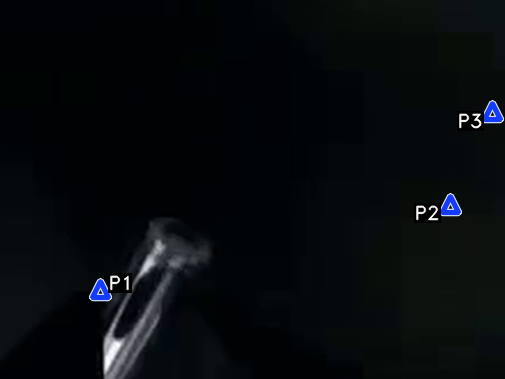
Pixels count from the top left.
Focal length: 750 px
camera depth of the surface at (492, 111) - 111 mm
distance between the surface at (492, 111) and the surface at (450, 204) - 14 mm
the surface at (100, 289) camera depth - 115 mm
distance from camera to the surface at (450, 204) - 116 mm
